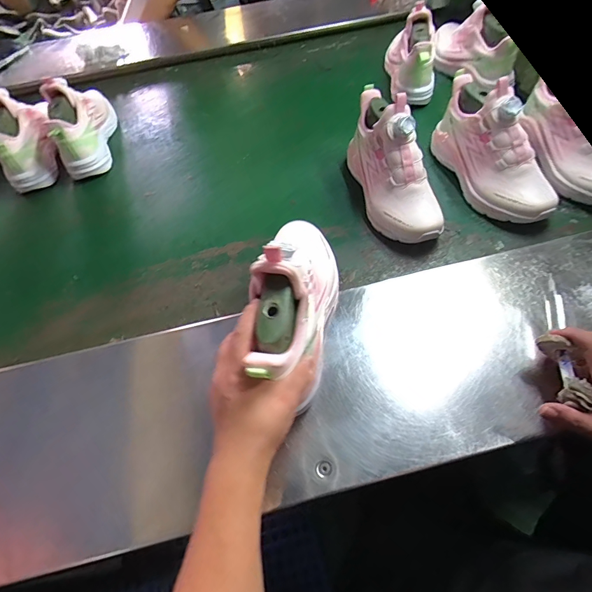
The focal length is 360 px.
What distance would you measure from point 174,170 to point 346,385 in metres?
0.552

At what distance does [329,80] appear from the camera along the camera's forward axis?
0.878 meters

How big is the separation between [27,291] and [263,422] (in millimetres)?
494

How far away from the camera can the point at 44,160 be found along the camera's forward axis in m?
0.718

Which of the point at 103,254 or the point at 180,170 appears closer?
the point at 103,254

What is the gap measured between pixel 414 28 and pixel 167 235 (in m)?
0.619

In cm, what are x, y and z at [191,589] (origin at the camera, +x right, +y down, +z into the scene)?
(-7.4, 20.8, 25.8)

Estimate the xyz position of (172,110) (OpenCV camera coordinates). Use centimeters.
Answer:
(-29.0, -43.7, 85.6)

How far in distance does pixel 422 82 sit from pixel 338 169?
284mm

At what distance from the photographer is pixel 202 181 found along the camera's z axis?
28.49 inches

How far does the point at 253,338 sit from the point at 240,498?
0.432 ft

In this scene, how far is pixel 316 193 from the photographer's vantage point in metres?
0.659

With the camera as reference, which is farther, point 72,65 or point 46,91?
point 72,65

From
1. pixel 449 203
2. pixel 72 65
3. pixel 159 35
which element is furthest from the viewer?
pixel 159 35

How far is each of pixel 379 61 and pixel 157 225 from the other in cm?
66.2

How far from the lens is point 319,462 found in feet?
1.266

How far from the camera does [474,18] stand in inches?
28.72

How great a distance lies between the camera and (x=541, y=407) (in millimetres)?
389

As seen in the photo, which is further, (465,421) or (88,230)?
(88,230)

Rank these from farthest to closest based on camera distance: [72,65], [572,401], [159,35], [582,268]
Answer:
[159,35], [72,65], [582,268], [572,401]

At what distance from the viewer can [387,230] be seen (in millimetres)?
576

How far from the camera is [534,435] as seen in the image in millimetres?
380

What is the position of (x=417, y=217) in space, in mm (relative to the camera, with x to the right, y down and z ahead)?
(180, -117, 540)
